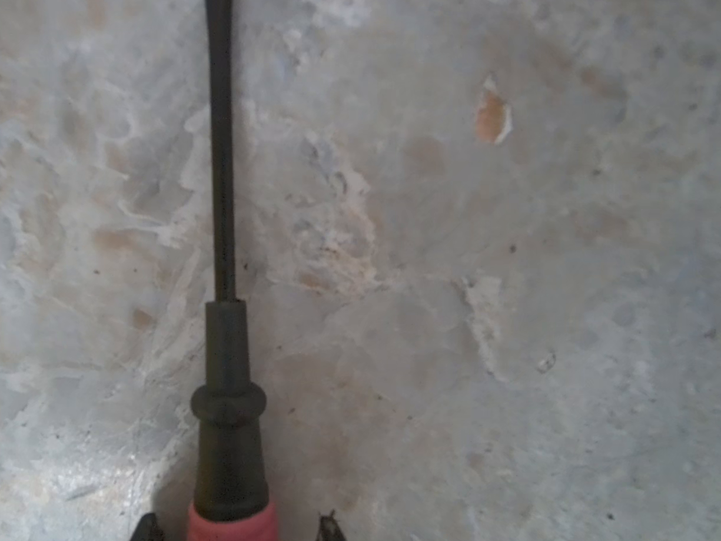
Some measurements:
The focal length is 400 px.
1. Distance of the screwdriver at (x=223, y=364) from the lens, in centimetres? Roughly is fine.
~7cm
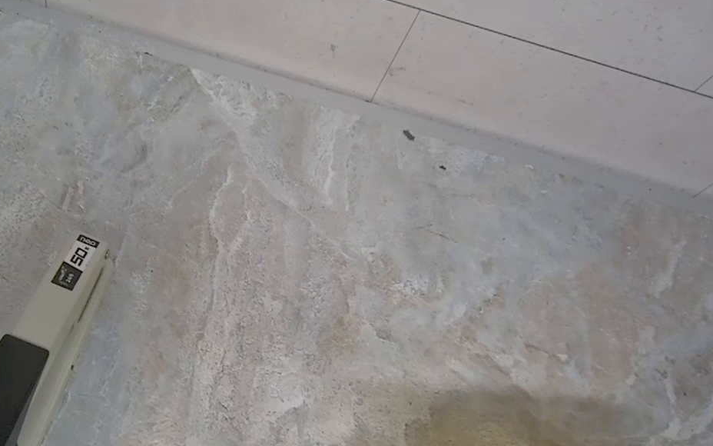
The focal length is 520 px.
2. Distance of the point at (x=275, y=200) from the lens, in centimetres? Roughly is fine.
~39cm
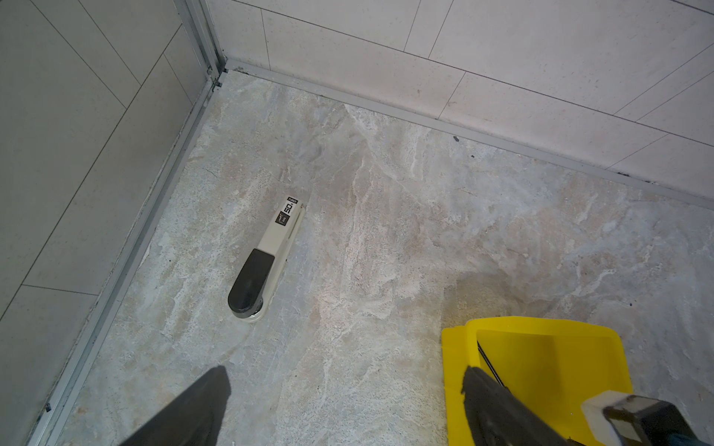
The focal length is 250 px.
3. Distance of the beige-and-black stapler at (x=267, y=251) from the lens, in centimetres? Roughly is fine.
~27cm
